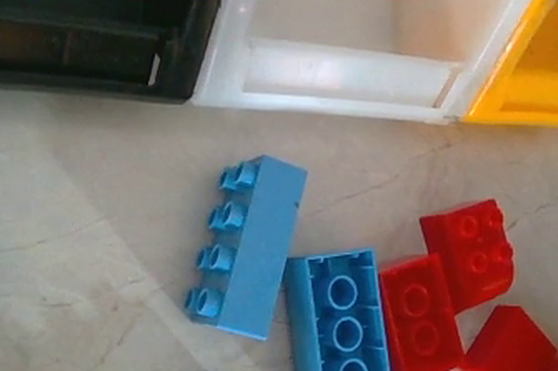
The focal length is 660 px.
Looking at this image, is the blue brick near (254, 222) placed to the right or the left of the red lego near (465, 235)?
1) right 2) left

2

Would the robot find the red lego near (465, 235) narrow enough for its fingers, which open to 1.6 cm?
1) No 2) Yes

1

